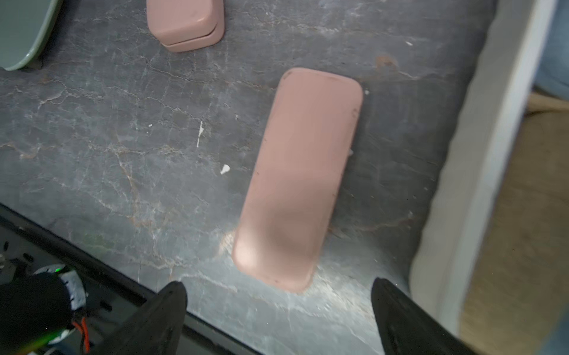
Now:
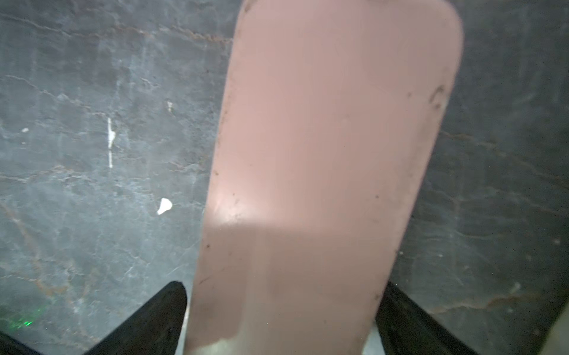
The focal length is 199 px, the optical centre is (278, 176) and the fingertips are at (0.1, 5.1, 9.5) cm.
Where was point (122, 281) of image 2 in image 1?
[190, 215]
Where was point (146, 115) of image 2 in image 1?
[223, 120]
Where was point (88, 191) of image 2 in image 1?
[180, 160]
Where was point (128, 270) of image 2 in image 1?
[195, 208]
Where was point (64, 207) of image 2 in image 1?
[163, 169]
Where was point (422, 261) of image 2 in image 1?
[363, 200]
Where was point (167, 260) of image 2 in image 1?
[221, 201]
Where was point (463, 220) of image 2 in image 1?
[382, 178]
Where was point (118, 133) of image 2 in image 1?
[205, 129]
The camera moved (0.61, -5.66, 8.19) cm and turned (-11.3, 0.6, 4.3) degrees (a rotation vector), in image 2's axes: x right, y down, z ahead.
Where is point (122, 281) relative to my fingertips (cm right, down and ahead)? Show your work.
In image 1: (190, 215)
Lens distortion: small
With the camera's turn undone = (190, 215) rotated by (11.3, -0.6, -4.3) degrees = (191, 182)
Parallax in y = 182 - 281 = -99 px
Pixels from centre = 182 - 176 = 6 px
Depth = (focal length · move down - pixels from centre · move ahead) / parallax = (199 · (-5.66) - 6 · 8.19) / (-99) = (-1126.34 - 49.14) / (-99) = -1175.48 / (-99) = 11.9 cm
Right of the camera ≈ -9.4 cm
Down from the camera ≈ 5.8 cm
Offset = (right, down, depth) - fingertips = (-9.4, 5.8, 11.9) - (0.1, 5.1, 9.5) = (-9.5, 0.7, 2.4) cm
Would the fingertips close on that exact spot? no
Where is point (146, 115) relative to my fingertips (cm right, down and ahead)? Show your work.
In image 1: (223, 120)
Lens distortion: small
With the camera's turn undone = (223, 120) rotated by (11.3, -0.6, -4.3) degrees = (210, 79)
Parallax in x = 210 - 146 = 64 px
Pixels from centre = 210 - 278 = -68 px
Depth = (focal length · move right - pixels from centre · move ahead) / parallax = (199 · 0.61 - (-68) · 8.19) / 64 = (121.39 - (-556.92)) / 64 = 678.31 / 64 = 10.6 cm
Right of the camera ≈ -7.0 cm
Down from the camera ≈ -3.0 cm
Offset = (right, down, depth) - fingertips = (-7.0, -3.0, 10.6) - (0.1, 5.1, 9.5) = (-7.1, -8.1, 1.1) cm
Would the fingertips close on that exact spot? no
